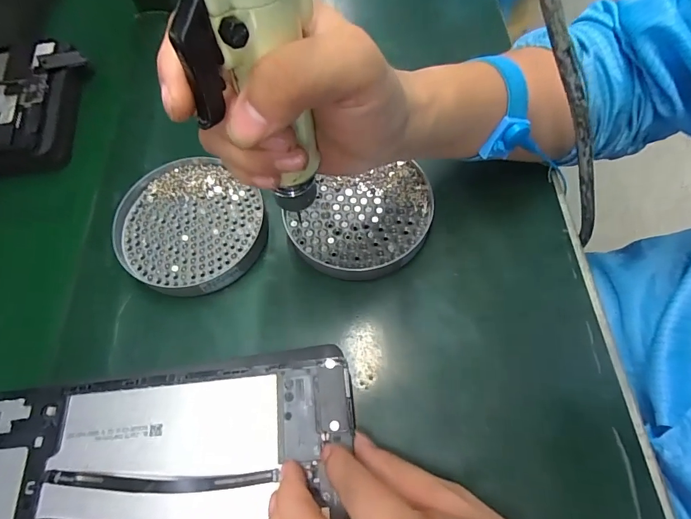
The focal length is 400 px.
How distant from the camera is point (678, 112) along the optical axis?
27.5 centimetres

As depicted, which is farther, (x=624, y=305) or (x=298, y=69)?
(x=624, y=305)

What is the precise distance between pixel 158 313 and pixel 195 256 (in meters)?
0.049

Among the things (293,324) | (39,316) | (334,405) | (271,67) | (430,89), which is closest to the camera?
(271,67)

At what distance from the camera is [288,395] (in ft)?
0.795

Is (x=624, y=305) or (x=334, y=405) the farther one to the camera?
(x=624, y=305)

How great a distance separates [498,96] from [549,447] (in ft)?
0.720

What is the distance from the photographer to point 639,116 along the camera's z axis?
292 millimetres

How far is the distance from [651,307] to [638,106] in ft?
0.604

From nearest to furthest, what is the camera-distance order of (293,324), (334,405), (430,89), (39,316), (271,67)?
1. (271,67)
2. (430,89)
3. (334,405)
4. (293,324)
5. (39,316)

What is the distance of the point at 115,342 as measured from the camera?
0.290 metres

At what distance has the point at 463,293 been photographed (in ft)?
0.957

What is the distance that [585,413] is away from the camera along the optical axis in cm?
25.3

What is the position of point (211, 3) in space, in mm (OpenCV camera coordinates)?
(-43, -83, 129)

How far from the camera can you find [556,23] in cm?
18.3

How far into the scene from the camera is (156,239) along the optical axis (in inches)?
12.22

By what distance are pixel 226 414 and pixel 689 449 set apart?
1.003 ft

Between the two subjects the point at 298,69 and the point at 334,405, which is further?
the point at 334,405

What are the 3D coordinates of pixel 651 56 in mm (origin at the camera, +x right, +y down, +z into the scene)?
(199, -132, 260)

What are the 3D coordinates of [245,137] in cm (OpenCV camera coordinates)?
(-4.0, -4.9, 15.8)

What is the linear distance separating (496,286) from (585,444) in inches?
4.41

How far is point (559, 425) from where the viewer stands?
0.828 ft

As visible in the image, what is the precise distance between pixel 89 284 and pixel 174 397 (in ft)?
0.437
